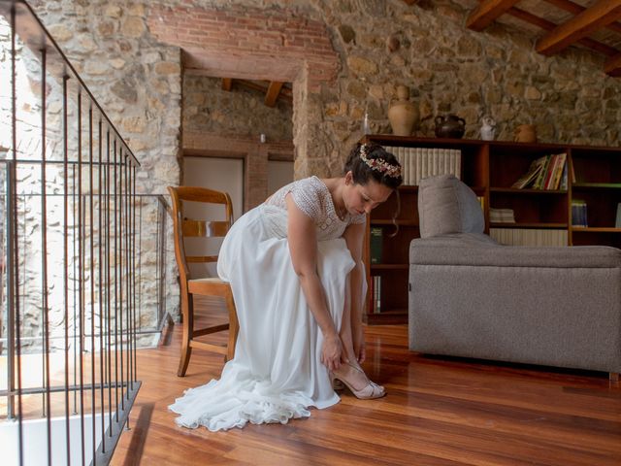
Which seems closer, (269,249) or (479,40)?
(269,249)

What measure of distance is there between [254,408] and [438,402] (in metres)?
0.72

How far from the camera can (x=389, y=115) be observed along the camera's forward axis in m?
4.05

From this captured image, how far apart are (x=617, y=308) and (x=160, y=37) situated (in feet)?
11.9

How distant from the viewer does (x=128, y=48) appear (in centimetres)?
383

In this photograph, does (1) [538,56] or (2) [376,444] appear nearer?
(2) [376,444]

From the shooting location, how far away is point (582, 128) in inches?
178

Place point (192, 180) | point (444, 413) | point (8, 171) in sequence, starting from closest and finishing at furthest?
1. point (8, 171)
2. point (444, 413)
3. point (192, 180)

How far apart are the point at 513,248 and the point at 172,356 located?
1874 millimetres

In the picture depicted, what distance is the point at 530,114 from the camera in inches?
175

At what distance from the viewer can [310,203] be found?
1.81 metres

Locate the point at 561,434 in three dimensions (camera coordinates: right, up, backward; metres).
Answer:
(0.80, -0.65, -1.53)

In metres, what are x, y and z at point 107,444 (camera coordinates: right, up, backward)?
(-0.56, -0.58, -1.30)

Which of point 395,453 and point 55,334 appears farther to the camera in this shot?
point 55,334

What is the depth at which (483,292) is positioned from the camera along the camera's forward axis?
2.38m

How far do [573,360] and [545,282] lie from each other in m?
0.38

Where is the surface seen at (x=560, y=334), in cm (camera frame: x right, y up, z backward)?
(118, -48, -225)

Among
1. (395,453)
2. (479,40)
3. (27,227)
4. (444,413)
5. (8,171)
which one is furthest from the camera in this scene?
(479,40)

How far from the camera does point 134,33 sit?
3.82 m

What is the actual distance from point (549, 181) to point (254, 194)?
160 inches

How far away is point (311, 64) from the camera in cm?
405

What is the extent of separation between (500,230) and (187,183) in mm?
4501

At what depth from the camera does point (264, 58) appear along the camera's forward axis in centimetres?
400
